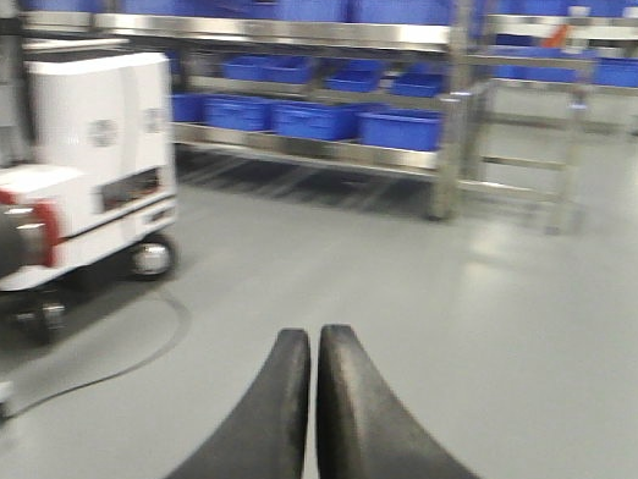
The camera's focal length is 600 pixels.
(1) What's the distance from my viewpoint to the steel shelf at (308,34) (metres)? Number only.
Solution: 2.79
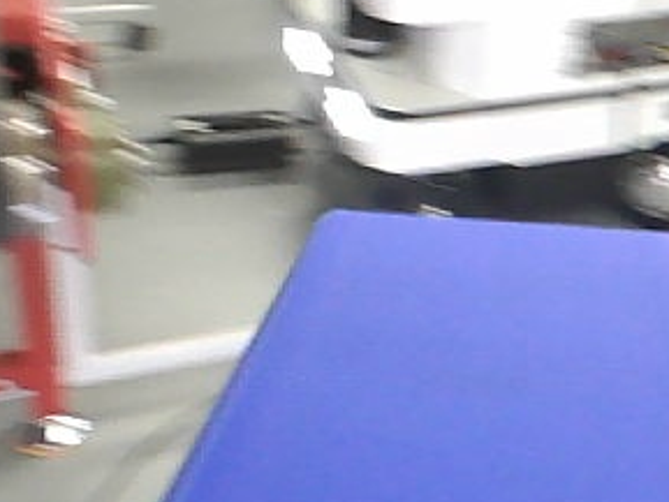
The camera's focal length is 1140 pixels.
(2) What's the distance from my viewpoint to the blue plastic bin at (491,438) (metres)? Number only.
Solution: 0.09
